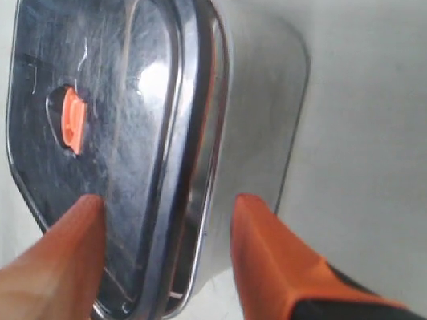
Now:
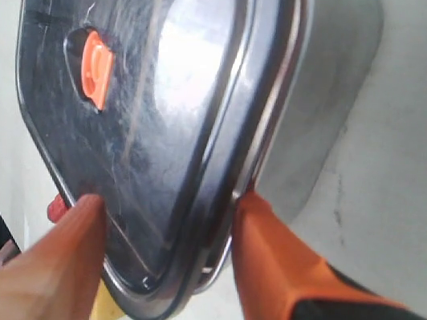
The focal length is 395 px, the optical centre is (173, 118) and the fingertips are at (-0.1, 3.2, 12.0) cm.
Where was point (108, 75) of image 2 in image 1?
[83, 123]
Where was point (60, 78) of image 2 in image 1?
[44, 133]
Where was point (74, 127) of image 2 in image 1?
[57, 175]
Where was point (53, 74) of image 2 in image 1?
[38, 131]
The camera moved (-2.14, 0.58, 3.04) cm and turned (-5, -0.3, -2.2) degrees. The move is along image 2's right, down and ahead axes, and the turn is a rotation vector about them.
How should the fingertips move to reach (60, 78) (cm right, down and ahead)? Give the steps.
Same point in image 1: (44, 133)
Lens distortion: small
Corrected for the turn = (44, 133) rotated by (5, 0.3, 2.2) degrees = (46, 94)
Shift in y = 94 − 78 = 16 px
Pixels from centre = 94 − 118 = -24 px
Depth = (focal length × move down − pixels from centre × move ahead) ÷ shift = (395 × 0.58 − (-24) × 3.04) ÷ 16 = (229.1 − (-72.96)) ÷ 16 = 302.06 ÷ 16 = 18.9 cm
Right of the camera = (x − centre x) × depth ÷ focal length = (60 − 173) × 18.9 ÷ 395 = -5.4 cm
Down from the camera = (y − centre y) × depth ÷ focal length = (78 − 118) × 18.9 ÷ 395 = -1.9 cm
From the fingertips = (right, down, depth) − fingertips = (-5.4, -1.9, 18.9) − (-0.1, 3.2, 12.0) = (-5.3, -5.1, 6.9) cm
Between the fingers? no
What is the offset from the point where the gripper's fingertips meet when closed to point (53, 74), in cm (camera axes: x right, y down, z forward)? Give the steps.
Same point in image 1: (38, 131)
Lens distortion: small
Corrected for the turn = (38, 131) rotated by (5, 0.3, 2.2) degrees = (40, 91)
Shift in y = 91 − 74 = 17 px
Pixels from centre = 91 − 118 = -27 px
Depth = (focal length × move down − pixels from centre × move ahead) ÷ shift = (395 × 0.58 − (-27) × 3.04) ÷ 17 = (229.1 − (-82.08)) ÷ 17 = 311.18 ÷ 17 = 18.3 cm
Right of the camera = (x − centre x) × depth ÷ focal length = (53 − 173) × 18.3 ÷ 395 = -5.6 cm
Down from the camera = (y − centre y) × depth ÷ focal length = (74 − 118) × 18.3 ÷ 395 = -2.0 cm
From the fingertips = (right, down, depth) − fingertips = (-5.6, -2.0, 18.3) − (-0.1, 3.2, 12.0) = (-5.5, -5.2, 6.3) cm
Between the fingers? no
